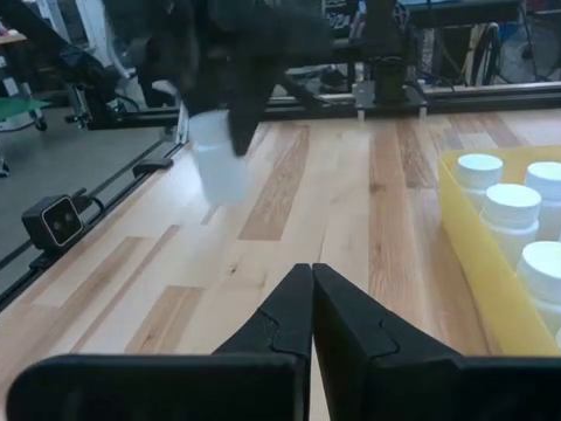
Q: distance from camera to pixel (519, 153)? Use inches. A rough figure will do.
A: approximately 14 in
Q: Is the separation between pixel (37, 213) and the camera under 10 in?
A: no
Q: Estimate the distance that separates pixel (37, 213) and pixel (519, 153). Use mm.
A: approximately 471 mm
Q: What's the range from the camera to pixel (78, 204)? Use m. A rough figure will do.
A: approximately 0.44 m
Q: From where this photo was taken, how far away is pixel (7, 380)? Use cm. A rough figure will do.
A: approximately 27 cm
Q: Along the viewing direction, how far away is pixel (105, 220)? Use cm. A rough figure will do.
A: approximately 46 cm
